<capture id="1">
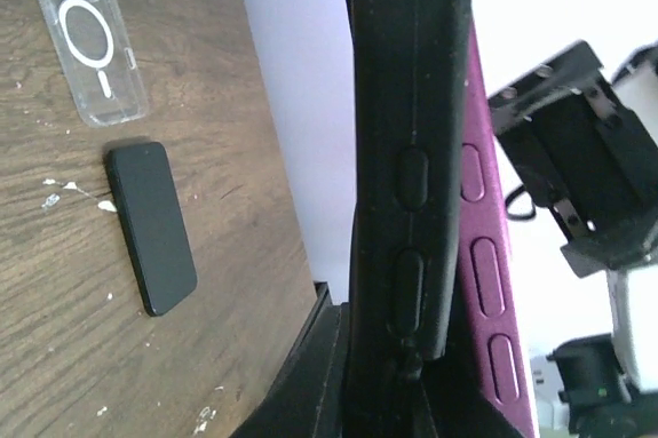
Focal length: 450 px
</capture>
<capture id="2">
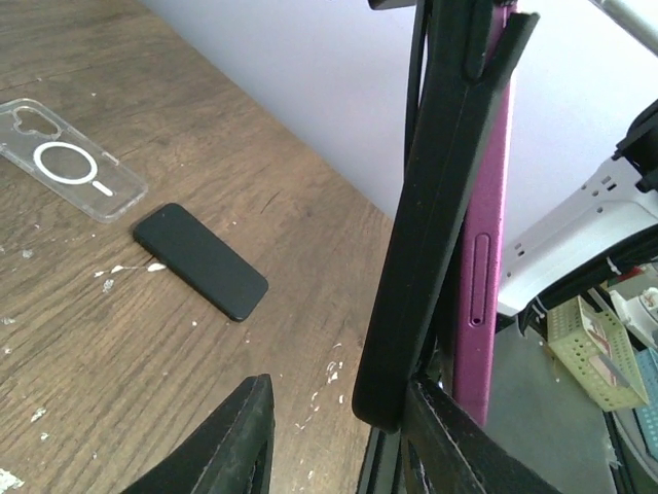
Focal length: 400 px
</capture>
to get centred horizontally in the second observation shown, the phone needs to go right.
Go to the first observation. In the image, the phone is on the left.
